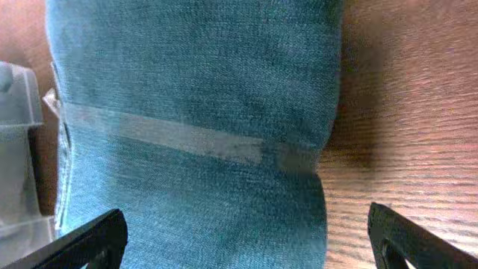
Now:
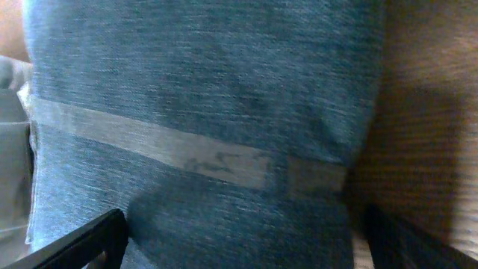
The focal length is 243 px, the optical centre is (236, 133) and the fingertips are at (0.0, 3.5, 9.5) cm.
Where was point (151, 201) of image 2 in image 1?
[176, 181]
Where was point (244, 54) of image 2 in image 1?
[249, 73]
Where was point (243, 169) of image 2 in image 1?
[249, 153]
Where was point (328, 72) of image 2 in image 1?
[307, 86]
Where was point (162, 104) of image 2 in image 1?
[188, 108]
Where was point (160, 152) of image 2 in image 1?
[186, 144]
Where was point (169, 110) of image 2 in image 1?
[193, 113]
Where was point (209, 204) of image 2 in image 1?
[225, 179]
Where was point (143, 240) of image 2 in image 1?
[169, 213]
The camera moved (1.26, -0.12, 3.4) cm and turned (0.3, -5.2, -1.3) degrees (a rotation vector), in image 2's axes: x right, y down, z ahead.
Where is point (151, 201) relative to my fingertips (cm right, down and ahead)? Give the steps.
In image 1: (176, 181)
Lens distortion: small
Corrected for the turn = (176, 181) rotated by (-0.3, 5.2, 1.3) degrees = (198, 180)
Parallax in x = 198 - 151 = 47 px
Pixels from centre = 198 - 236 = -38 px
Depth = (focal length * move right - pixels from centre * move ahead) / parallax = (243 * 1.26 - (-38) * 3.4) / 47 = (306.18 - (-129.2)) / 47 = 435.38 / 47 = 9.3 cm
Right of the camera = (x - centre x) * depth / focal length = (151 - 236) * 9.3 / 243 = -3.3 cm
Down from the camera = (y - centre y) * depth / focal length = (201 - 133) * 9.3 / 243 = 2.6 cm
Offset = (right, down, depth) - fingertips = (-3.3, 2.6, 9.3) - (0.0, 3.5, 9.5) = (-3.3, -0.9, -0.2) cm
Between the fingers? maybe
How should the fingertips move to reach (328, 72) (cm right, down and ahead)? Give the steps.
In image 1: (307, 86)
Lens distortion: small
Corrected for the turn = (307, 86) rotated by (-0.3, 5.2, 1.3) degrees = (333, 88)
Parallax in y = 88 - 72 = 16 px
Pixels from centre = 88 - 133 = -45 px
Depth = (focal length * move down - pixels from centre * move ahead) / parallax = (243 * (-0.12) - (-45) * 3.4) / 16 = (-29.16 - (-153)) / 16 = 123.84 / 16 = 7.7 cm
Right of the camera = (x - centre x) * depth / focal length = (328 - 236) * 7.7 / 243 = 2.9 cm
Down from the camera = (y - centre y) * depth / focal length = (72 - 133) * 7.7 / 243 = -1.9 cm
Offset = (right, down, depth) - fingertips = (2.9, -1.9, 7.7) - (0.0, 3.5, 9.5) = (2.9, -5.4, -1.8) cm
Between the fingers? no
